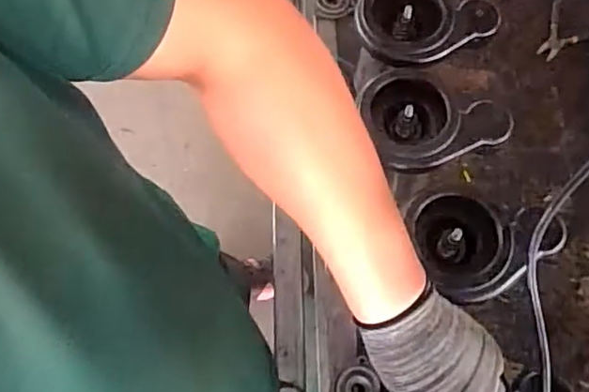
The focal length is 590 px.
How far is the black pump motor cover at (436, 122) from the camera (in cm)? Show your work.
Opposite edges: (363, 120), (514, 120)
Actual span ≈ 17.2 cm
Span in the image = 514 - 363 = 151 px
Depth = focal length * actual span / span in the image = 590 * 17.2 / 151 = 67.2 cm
